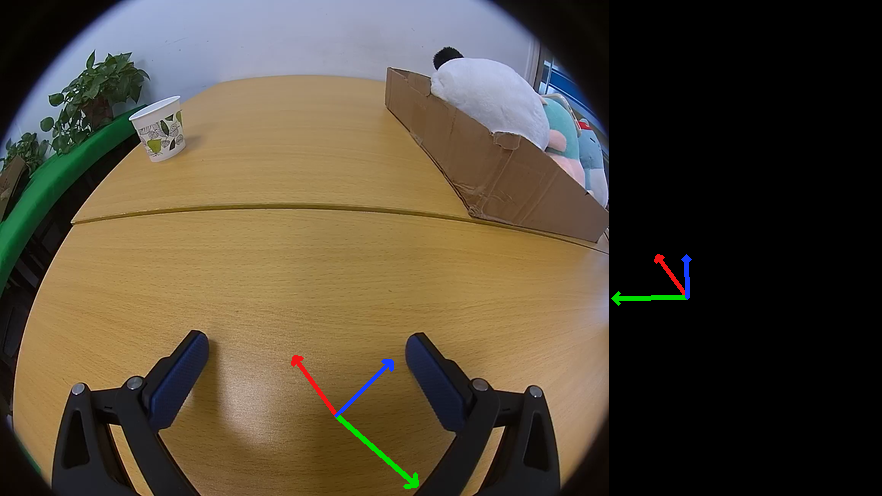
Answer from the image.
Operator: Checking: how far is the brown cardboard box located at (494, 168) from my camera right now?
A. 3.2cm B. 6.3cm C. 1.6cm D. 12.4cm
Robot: D. 12.4cm
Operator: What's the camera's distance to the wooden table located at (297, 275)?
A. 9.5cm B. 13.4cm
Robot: B. 13.4cm
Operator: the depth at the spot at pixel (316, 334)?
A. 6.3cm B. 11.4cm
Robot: B. 11.4cm
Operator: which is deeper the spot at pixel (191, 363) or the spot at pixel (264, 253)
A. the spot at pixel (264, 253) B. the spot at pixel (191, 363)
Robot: A. the spot at pixel (264, 253)
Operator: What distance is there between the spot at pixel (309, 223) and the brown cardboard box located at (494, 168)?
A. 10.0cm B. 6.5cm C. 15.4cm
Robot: C. 15.4cm
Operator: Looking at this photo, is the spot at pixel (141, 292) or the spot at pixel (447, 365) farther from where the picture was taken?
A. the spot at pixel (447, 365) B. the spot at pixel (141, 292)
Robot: B. the spot at pixel (141, 292)
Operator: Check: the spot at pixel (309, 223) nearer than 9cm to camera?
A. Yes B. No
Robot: B. No
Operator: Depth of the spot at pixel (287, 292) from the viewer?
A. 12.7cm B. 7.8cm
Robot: A. 12.7cm
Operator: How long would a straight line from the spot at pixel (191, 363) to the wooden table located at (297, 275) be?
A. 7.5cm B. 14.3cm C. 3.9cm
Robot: A. 7.5cm
